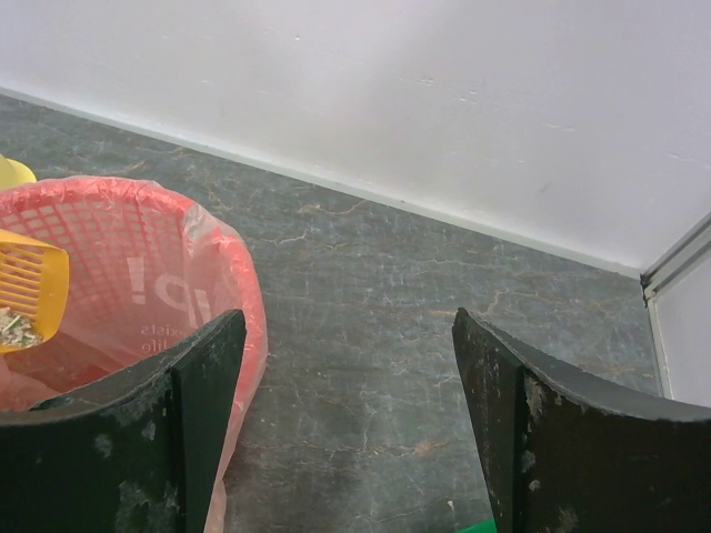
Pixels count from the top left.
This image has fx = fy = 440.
For this image, determine the depth of point (606, 404).
(1) 71 mm
(2) 22 mm
(3) 39 mm

1

Range to point (206, 84)?
(1) 297 mm
(2) 632 mm

2

What's the range from the camera to point (378, 350)?
(1) 291 mm
(2) 167 mm
(3) 508 mm

3

how far is point (111, 466) from point (257, 416) in real life
(1) 400 mm
(2) 852 mm

1

What's the camera's distance to point (257, 416)?
(1) 699 mm
(2) 445 mm
(3) 1099 mm

2

Quick one: depth of point (458, 438)?
(1) 747 mm
(2) 278 mm
(3) 456 mm

3

Okay, how far behind point (111, 466) does point (582, 112) sit?
(1) 2476 mm
(2) 448 mm
(3) 792 mm
(4) 1401 mm

2

How far apart are point (582, 112) and point (378, 350) in real space, point to point?
(1) 189 mm
(2) 742 mm
(3) 375 mm

3

